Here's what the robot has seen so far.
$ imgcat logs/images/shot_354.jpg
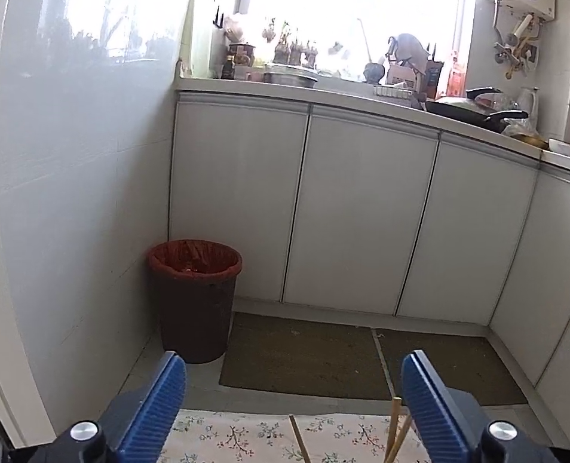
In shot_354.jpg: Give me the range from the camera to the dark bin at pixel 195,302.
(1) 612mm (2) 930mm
2
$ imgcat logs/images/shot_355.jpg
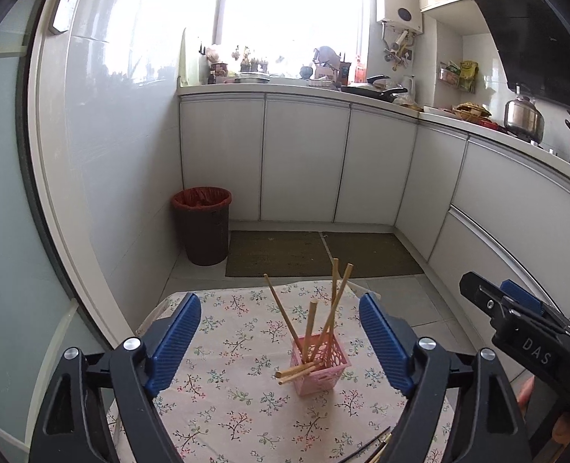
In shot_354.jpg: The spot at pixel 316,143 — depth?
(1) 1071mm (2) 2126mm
1
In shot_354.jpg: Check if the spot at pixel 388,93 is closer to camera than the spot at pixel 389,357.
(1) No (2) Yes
1
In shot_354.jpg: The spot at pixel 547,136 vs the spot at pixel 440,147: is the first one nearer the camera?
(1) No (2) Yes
1
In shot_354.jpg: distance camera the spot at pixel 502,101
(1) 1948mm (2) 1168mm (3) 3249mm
2
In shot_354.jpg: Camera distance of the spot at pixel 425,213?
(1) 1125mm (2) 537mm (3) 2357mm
1
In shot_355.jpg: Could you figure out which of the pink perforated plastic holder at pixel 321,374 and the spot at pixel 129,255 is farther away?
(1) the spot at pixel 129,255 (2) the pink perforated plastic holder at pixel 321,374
1
